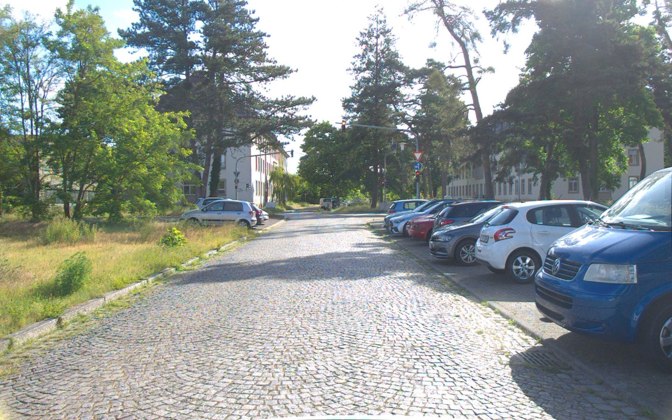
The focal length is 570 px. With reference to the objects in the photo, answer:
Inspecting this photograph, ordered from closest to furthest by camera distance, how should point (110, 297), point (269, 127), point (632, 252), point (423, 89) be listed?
point (632, 252), point (110, 297), point (269, 127), point (423, 89)

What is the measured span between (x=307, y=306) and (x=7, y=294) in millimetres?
4398

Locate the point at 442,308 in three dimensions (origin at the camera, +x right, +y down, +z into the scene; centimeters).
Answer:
(145, 139, 813)

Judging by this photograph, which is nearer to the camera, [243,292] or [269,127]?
[243,292]

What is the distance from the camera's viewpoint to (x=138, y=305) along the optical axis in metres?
8.81

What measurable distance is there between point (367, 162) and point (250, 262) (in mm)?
56379

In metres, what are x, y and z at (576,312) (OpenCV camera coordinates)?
(2.34, 1.01, 5.64)

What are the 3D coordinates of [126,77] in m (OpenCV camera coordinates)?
(-9.69, -5.53, 25.45)

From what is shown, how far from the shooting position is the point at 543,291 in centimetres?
669

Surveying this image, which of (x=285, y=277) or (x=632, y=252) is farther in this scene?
(x=285, y=277)

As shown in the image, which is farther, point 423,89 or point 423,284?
point 423,89

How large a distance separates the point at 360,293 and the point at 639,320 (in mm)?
4626

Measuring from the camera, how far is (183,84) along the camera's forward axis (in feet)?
157

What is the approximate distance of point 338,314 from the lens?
754 cm

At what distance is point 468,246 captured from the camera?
533 inches

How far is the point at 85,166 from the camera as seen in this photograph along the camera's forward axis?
27.2 metres

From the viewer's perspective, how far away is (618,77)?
26703 mm

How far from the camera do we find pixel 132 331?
6.76 m

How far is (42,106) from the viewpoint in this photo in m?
28.0

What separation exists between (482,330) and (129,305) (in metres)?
5.42

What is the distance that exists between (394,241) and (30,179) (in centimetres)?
1715

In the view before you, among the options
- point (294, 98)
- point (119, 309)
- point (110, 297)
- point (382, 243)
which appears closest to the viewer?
point (119, 309)

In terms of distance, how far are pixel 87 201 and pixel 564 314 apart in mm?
25284
